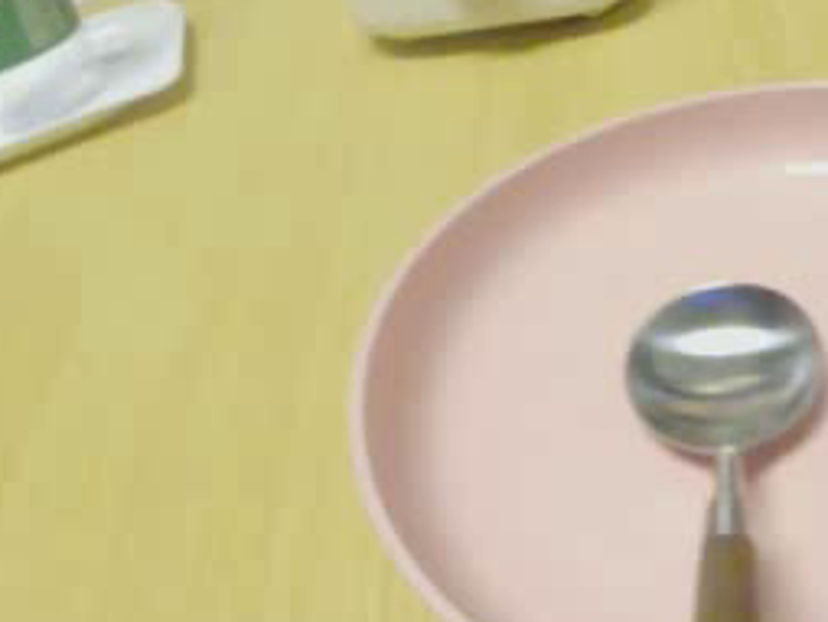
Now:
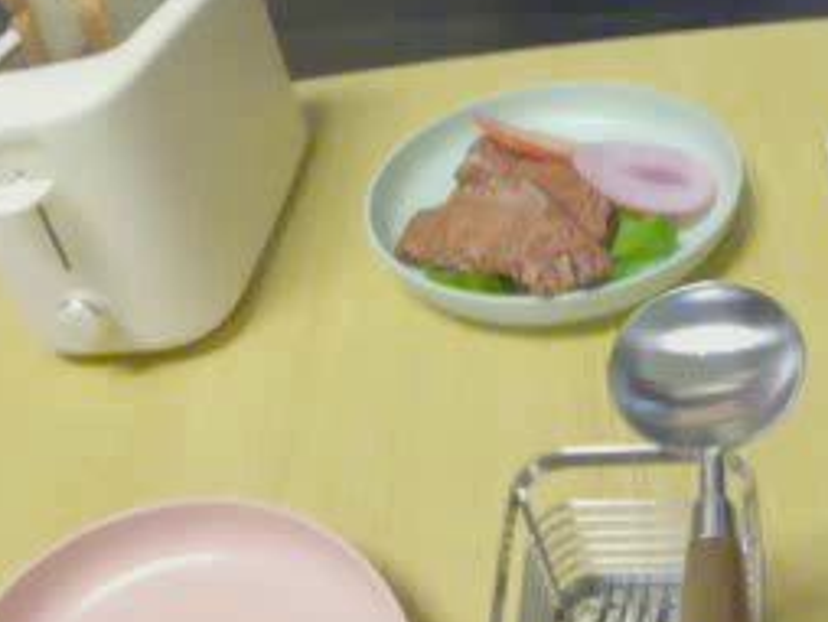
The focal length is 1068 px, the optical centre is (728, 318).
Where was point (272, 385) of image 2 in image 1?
[717, 50]
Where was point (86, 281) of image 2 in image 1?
out of view
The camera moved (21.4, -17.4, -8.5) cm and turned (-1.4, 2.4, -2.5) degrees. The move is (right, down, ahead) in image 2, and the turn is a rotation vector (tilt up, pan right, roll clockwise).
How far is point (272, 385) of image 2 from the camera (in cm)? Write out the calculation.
Same point in image 1: (717, 50)
Lens distortion: too large to triangulate
Depth by eye ≈ 49.8 cm
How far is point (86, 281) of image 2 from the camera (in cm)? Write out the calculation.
Same point in image 1: out of view, so can't triangulate
Depth by eye ≈ 46.3 cm
